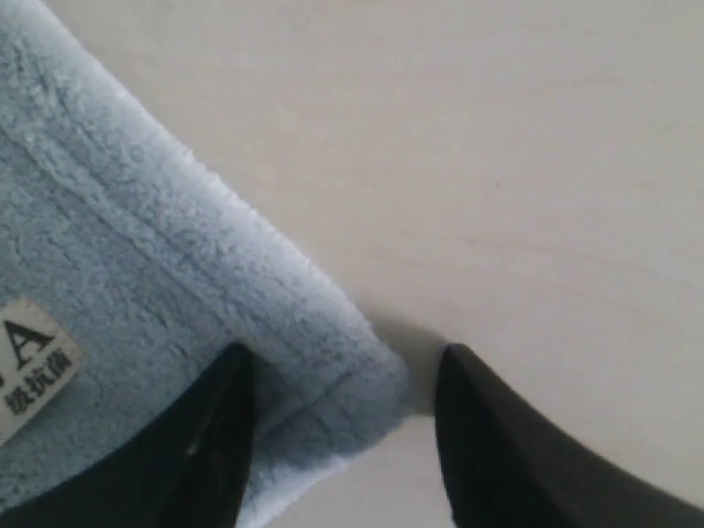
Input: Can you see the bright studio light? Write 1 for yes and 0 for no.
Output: 0
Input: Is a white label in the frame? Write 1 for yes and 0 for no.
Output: 1
